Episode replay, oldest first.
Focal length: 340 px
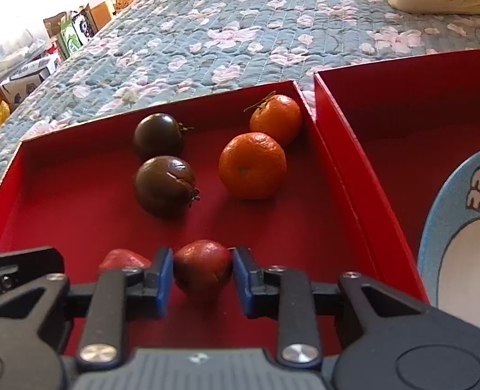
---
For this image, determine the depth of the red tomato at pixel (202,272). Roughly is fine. I'd say 133 millimetres.
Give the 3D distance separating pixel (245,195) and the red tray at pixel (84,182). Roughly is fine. It comes to 133 millimetres.
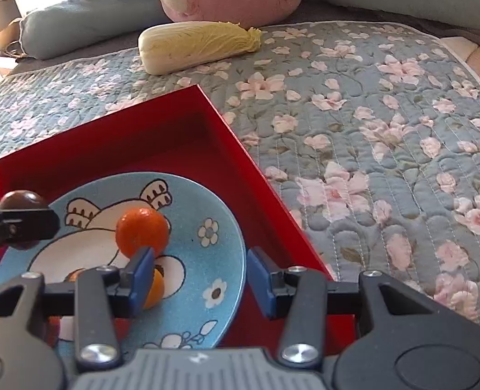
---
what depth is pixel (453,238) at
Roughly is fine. About 229 millimetres from the camera.
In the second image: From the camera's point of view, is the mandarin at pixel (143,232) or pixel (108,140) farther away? Pixel (108,140) is more distant.
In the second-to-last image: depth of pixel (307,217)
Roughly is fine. Estimated at 202 millimetres.
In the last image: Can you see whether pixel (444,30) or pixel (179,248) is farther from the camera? The more distant is pixel (444,30).
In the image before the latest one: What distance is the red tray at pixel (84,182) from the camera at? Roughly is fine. It's 252 millimetres away.
